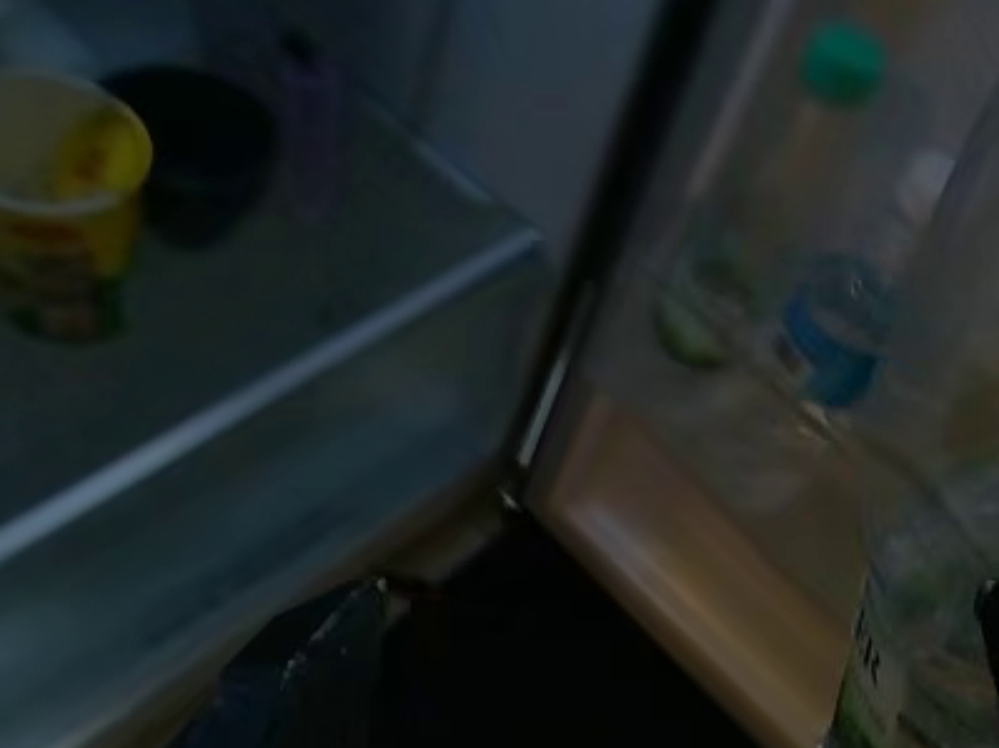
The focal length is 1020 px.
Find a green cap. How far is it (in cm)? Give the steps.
Pixel: (842, 58)
Edge pixels: (813, 35), (871, 94)
Span in pixels = sqrt((871 - 813)^2 + (94 - 35)^2) = 83 px
Physical span ≈ 3.2 cm
Distance from the camera = focal length * physical span / span in pixels = 1020 * 3.2 / 83 = 39.3 cm
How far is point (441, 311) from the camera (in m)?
0.595
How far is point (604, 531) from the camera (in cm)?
77.0
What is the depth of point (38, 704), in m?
0.568
